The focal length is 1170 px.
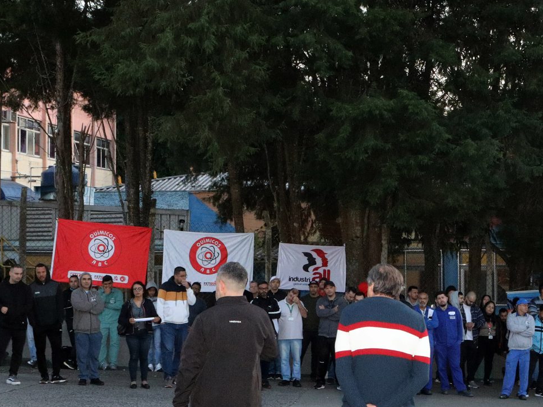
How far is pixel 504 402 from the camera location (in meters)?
17.7

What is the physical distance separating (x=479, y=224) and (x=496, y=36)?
391 cm

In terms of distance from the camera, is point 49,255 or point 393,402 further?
point 49,255

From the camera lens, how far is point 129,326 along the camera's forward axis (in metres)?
18.4

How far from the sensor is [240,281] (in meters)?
7.32

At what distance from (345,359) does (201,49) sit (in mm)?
13022

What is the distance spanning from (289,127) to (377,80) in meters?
1.99

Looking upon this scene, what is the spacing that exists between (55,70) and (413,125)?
309 inches

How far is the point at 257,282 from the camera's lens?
73.4 feet

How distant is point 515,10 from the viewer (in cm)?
2102

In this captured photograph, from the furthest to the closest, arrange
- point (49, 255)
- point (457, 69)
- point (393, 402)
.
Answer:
point (49, 255)
point (457, 69)
point (393, 402)

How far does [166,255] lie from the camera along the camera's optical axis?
68.1ft

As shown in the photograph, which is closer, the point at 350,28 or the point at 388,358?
the point at 388,358

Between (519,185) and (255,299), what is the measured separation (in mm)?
6739

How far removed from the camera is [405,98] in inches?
765

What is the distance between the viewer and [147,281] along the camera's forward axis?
20.6 m

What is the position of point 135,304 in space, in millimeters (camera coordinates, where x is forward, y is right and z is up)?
(18309, -2069, -1548)

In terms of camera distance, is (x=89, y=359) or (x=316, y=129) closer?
(x=89, y=359)

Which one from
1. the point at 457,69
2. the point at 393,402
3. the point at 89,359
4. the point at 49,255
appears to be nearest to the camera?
the point at 393,402

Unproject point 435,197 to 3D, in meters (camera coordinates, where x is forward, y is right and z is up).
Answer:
(20.33, 2.87, 0.11)

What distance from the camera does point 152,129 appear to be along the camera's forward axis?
22859mm

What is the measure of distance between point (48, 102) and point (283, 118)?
608 centimetres

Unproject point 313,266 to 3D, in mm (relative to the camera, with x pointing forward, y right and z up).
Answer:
(21176, 765, -1142)
